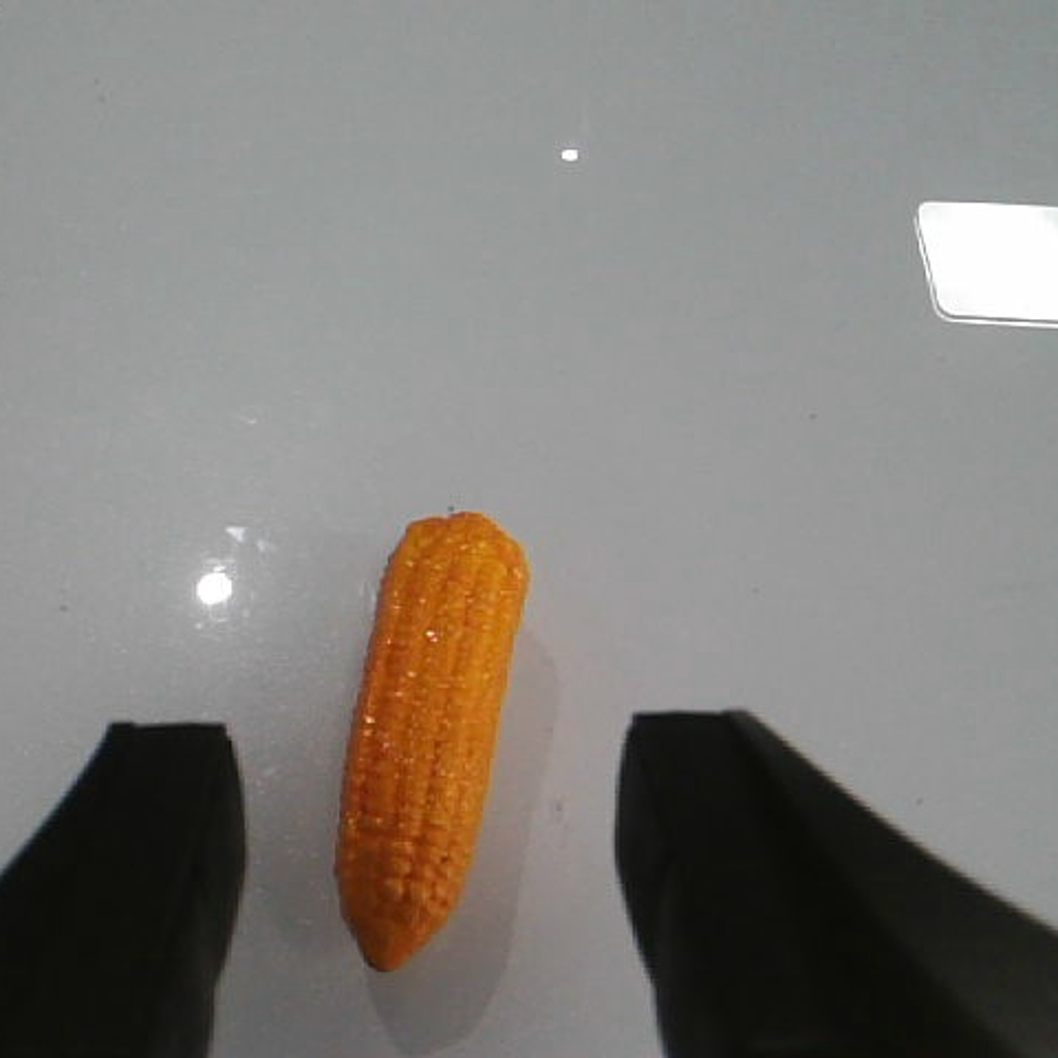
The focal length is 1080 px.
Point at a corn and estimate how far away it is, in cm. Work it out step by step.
Location: (459, 574)
Edge pixels: (378, 968), (468, 512)
Apparent size = sqrt((468 - 378)**2 + (968 - 512)**2) = 465 px
Physical size ~ 13.6 cm
Distance = focal length * physical size / apparent size = 1080 * 13.6 / 465 = 31.6 cm
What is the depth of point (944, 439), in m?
0.408
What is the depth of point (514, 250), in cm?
47.6
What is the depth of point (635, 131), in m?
0.522
